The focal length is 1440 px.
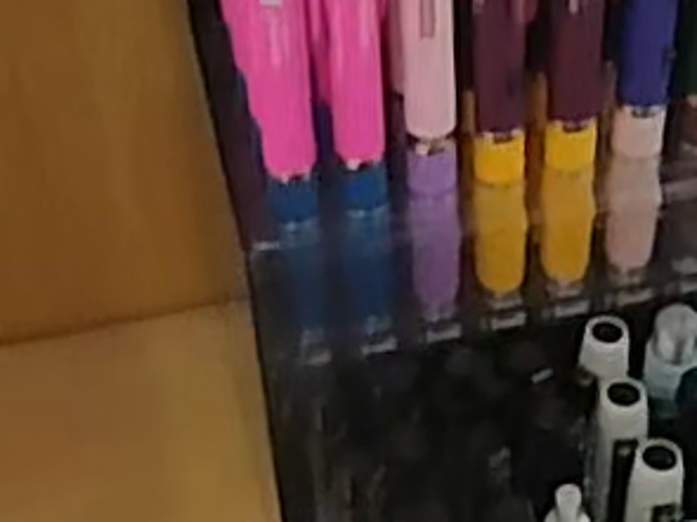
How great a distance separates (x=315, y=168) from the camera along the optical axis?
31.1 centimetres

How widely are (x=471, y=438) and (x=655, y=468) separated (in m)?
0.039

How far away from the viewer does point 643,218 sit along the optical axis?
34.1 centimetres

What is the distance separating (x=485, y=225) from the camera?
0.334m

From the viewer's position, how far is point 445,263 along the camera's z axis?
0.338m

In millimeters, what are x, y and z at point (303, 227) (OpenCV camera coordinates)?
(-10, -7, 322)

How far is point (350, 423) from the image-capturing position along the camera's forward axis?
13.12 inches

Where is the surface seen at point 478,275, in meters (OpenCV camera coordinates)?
(0.031, 0.003, 0.342)

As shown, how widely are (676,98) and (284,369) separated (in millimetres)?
107

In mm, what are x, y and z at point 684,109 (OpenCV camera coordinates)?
(75, -34, 322)

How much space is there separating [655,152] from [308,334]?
9.2 centimetres

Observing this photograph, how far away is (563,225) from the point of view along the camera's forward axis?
0.339 meters

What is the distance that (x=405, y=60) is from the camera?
296 millimetres

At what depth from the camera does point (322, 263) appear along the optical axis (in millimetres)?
330

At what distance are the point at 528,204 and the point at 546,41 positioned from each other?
47 mm

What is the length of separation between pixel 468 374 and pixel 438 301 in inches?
0.88

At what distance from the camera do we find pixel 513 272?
0.343 m

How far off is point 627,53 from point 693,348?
0.235ft
